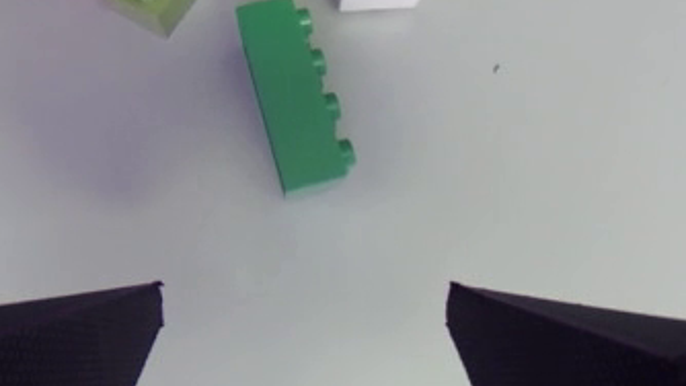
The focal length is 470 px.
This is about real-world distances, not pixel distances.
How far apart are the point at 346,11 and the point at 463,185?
0.082 meters

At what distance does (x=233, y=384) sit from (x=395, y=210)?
0.088m

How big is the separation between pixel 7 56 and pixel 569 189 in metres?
0.248

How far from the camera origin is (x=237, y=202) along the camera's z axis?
0.165 m

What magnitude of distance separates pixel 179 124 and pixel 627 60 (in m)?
0.205

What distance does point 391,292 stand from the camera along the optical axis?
16.8 cm

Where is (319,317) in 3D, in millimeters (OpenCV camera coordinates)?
(-8, 45, 164)

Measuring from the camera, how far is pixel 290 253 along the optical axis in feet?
0.541

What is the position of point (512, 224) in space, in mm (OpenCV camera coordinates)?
(67, 13, 175)

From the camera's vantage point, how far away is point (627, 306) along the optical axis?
178mm

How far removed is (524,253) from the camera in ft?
0.574

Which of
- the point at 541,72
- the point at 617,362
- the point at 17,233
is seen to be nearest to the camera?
the point at 617,362

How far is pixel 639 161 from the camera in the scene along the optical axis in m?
0.186

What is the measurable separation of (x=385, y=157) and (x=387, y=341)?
68 mm

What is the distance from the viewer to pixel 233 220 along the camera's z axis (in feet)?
0.537

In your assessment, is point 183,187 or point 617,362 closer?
point 617,362

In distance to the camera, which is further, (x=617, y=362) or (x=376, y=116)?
(x=376, y=116)

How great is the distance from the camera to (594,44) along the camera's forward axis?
0.622 feet

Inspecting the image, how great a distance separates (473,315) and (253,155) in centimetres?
9.8

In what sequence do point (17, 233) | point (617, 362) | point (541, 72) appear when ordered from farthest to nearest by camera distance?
point (541, 72) → point (17, 233) → point (617, 362)

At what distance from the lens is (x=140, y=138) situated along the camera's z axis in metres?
0.163

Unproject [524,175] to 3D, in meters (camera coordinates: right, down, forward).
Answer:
(0.073, -0.007, 0.178)

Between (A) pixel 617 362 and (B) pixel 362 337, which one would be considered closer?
(A) pixel 617 362
